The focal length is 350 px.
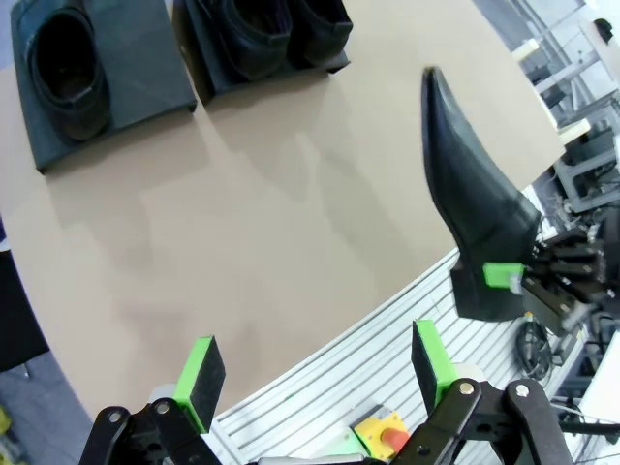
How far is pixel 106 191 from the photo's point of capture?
1.274 feet

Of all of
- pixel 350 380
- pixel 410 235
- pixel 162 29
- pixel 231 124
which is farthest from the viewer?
pixel 350 380

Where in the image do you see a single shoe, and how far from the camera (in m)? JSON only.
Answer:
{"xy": [67, 60], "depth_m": 0.294}

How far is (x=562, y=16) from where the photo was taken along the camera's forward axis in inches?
103.52

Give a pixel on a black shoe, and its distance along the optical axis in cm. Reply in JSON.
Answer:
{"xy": [470, 194], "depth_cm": 28.0}

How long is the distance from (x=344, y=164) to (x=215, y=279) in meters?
0.252

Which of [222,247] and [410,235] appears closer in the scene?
[222,247]

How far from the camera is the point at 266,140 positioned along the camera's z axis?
48.0 centimetres

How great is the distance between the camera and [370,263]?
498 mm

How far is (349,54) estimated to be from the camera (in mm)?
569

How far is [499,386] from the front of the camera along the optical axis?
2.359ft

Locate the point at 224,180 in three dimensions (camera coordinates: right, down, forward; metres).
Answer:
(-0.117, -0.076, 0.447)

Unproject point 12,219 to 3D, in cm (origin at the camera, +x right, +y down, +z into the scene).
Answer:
(-38.8, -2.5, 33.3)

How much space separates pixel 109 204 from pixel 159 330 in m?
0.168

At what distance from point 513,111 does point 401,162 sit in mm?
428

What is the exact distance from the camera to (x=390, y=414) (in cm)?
55.6

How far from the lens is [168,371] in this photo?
0.375 m

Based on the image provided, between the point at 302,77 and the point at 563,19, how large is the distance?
13.571 ft

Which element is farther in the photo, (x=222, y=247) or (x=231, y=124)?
(x=231, y=124)
